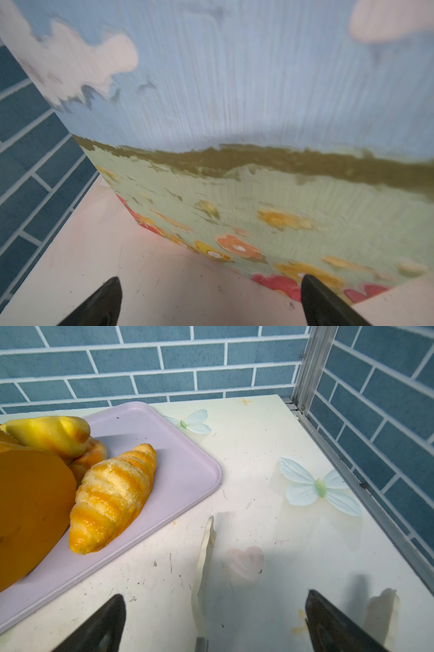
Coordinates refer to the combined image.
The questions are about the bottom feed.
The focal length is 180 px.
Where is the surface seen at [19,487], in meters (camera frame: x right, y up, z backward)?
(-0.152, 0.001, -0.137)

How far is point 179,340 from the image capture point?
1.105 feet

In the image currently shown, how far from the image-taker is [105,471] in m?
0.18

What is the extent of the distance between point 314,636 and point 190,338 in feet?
1.36

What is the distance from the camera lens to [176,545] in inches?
7.37

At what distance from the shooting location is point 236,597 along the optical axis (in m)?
0.16

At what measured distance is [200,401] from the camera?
1.271ft

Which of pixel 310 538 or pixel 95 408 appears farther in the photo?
pixel 95 408

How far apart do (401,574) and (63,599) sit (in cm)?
31.0

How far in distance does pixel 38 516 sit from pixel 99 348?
0.31 meters

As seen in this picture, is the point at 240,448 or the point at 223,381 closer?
the point at 240,448

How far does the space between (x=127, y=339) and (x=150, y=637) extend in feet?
1.34

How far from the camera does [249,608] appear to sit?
152 mm

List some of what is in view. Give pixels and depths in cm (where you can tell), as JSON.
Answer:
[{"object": "striped croissant", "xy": [113, 498], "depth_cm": 17.7}, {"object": "thin knife-like blade", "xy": [205, 551]}, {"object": "blocky loaf", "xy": [3, 517], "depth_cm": 13.1}]

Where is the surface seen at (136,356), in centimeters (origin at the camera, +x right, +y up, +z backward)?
(-14.9, 22.6, -34.3)

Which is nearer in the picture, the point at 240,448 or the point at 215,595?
the point at 215,595

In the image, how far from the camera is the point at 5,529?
135 millimetres

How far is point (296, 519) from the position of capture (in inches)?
8.27
